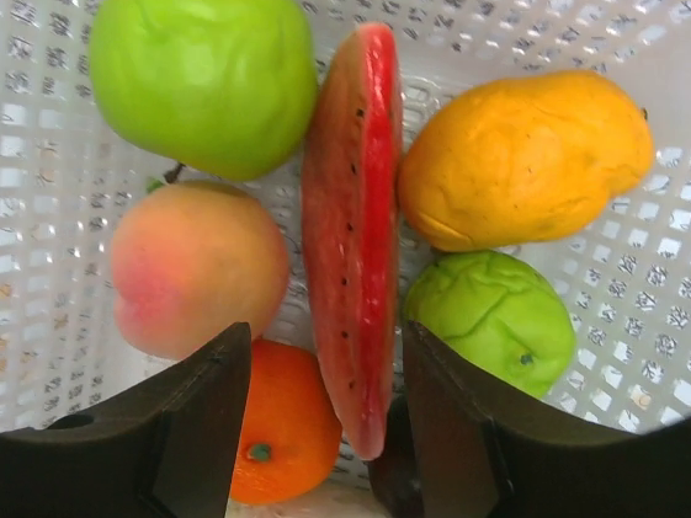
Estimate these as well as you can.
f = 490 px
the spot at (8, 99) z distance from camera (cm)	14.9
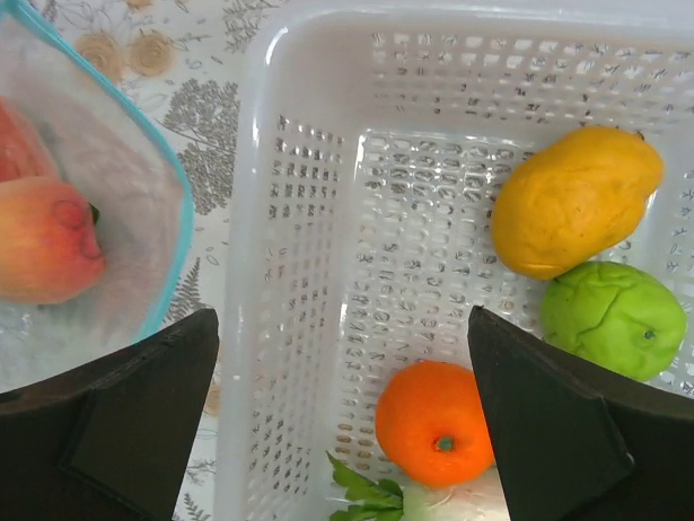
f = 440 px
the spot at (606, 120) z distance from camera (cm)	24.1
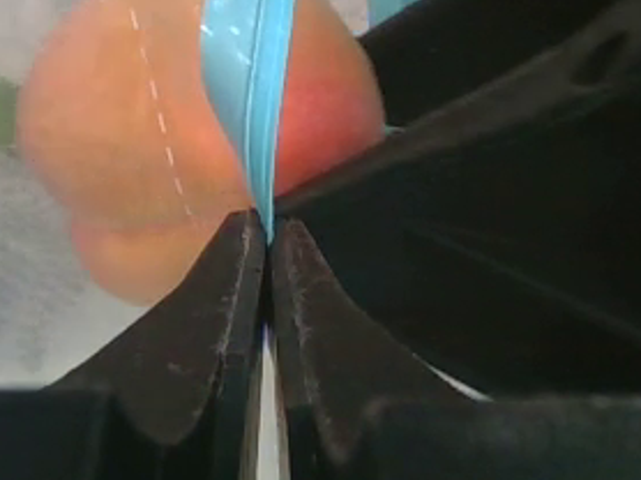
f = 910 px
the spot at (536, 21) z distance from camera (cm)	18.2
